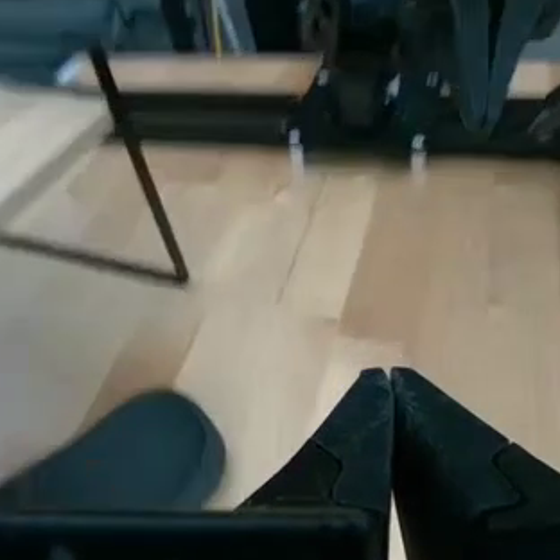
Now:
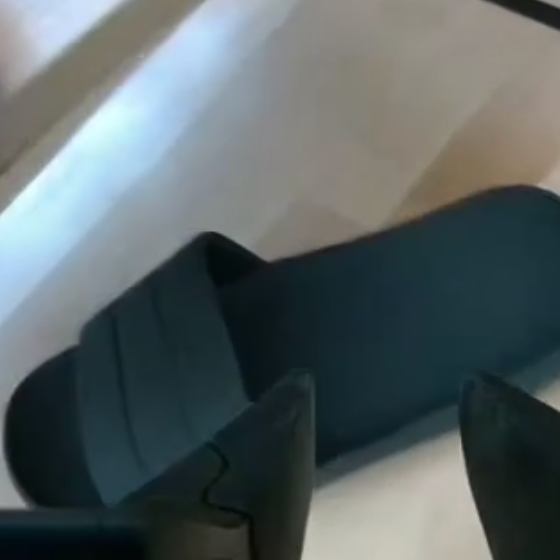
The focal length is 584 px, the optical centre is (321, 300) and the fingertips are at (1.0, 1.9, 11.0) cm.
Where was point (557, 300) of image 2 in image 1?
[185, 456]
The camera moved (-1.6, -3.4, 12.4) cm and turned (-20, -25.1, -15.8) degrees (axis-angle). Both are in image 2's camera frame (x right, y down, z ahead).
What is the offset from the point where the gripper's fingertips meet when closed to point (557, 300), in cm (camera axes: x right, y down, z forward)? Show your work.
Same point in image 1: (185, 456)
Lens distortion: small
With the camera's turn undone = (185, 456) rotated by (20, 25.1, 15.8) degrees = (437, 241)
Disparity in x = 437 - 557 = -120 px
Pixels from centre = 437 - 321 = 116 px
Depth = (focal length × move right - pixels from centre × move ahead) / disparity = (584 × (-1.6) - 116 × 12.4) / (-120) = (-934.4 - 1438.4) / (-120) = -2372.8 / (-120) = 19.8 cm
Right of the camera = (x - centre x) × depth / focal length = (557 - 321) × 19.8 / 584 = 8.0 cm
Down from the camera = (y - centre y) × depth / focal length = (300 - 300) × 19.8 / 584 = 0.0 cm
Offset = (right, down, depth) - fingertips = (8.0, 0.0, 19.8) - (1.0, 1.9, 11.0) = (7.0, -1.9, 8.8) cm
Would the fingertips close on that exact spot? no
